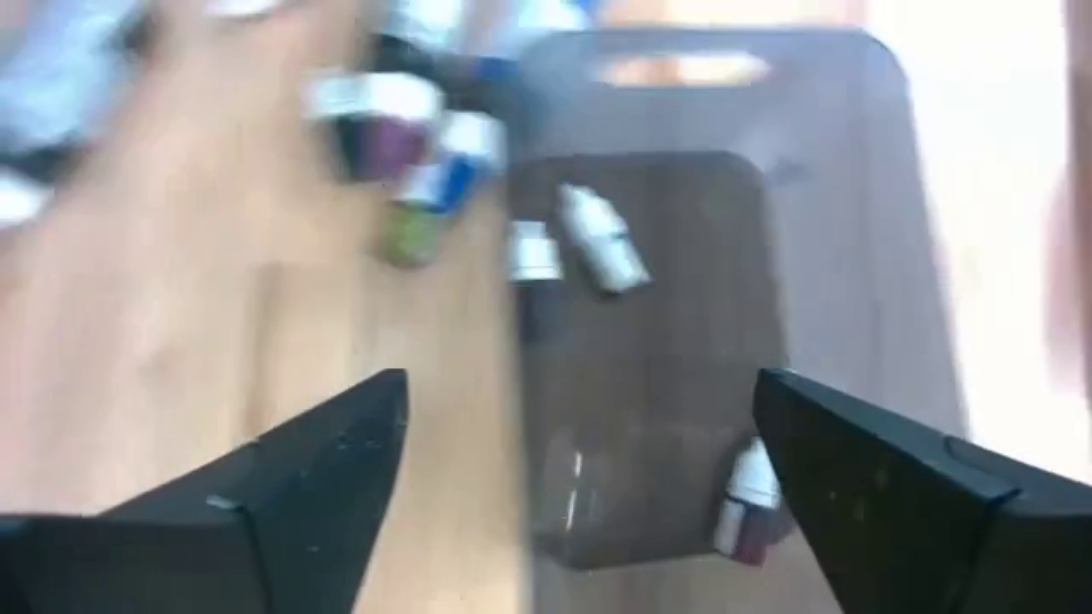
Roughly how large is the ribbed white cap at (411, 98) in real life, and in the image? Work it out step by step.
Actual size ≈ 2.9 cm
Edge pixels: (365, 98), (442, 98)
Size in pixels = 442 - 365 = 77 px
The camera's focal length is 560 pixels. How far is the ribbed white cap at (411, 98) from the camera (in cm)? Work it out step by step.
Depth = focal length * actual size / size in pixels = 560 * 2.9 / 77 = 21.1 cm
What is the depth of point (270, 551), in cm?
6.1
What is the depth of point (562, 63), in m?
0.184
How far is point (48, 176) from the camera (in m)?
0.216
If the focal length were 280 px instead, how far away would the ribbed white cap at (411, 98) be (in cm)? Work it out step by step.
Depth = focal length * actual size / size in pixels = 280 * 2.9 / 77 = 10.5 cm
